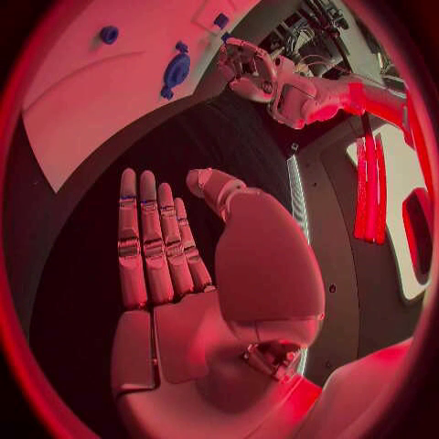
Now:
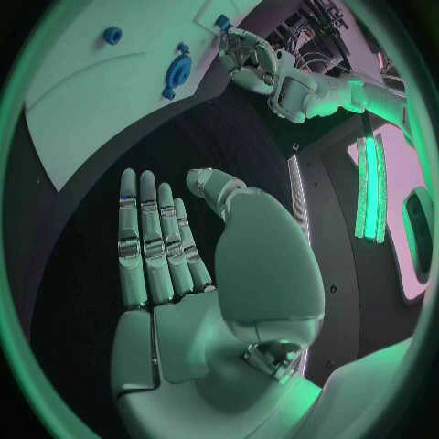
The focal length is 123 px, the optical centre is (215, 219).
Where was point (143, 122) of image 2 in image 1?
[141, 121]
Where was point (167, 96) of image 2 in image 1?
[166, 96]
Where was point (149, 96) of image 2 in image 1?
[147, 95]
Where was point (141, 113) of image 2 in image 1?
[139, 113]
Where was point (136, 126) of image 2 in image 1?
[135, 126]
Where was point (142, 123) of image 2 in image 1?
[140, 123]
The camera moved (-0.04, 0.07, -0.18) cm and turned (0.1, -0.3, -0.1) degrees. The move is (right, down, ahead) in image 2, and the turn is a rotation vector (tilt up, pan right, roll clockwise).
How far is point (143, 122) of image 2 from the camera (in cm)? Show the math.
Match in image 1: (141, 121)
Lens distortion: too large to triangulate
Estimated depth ≈ 19.6 cm
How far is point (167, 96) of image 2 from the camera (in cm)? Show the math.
Match in image 1: (166, 96)
Lens distortion: too large to triangulate
Estimated depth ≈ 18.7 cm
